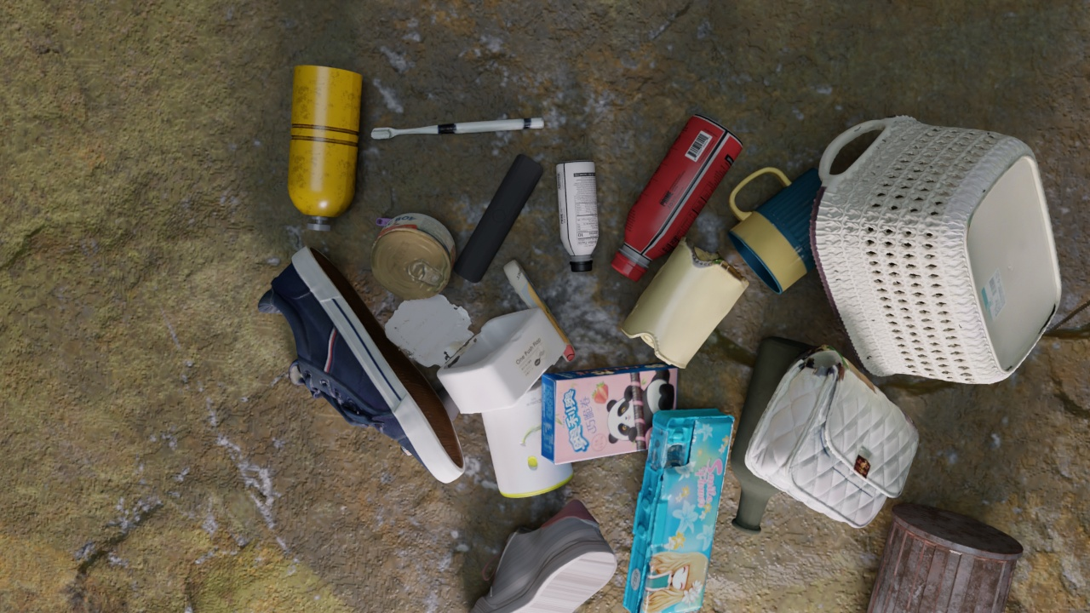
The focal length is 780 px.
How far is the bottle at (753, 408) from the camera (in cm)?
82.5
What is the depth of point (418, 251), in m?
0.805
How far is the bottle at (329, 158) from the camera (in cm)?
82.2
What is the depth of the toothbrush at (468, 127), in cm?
83.4
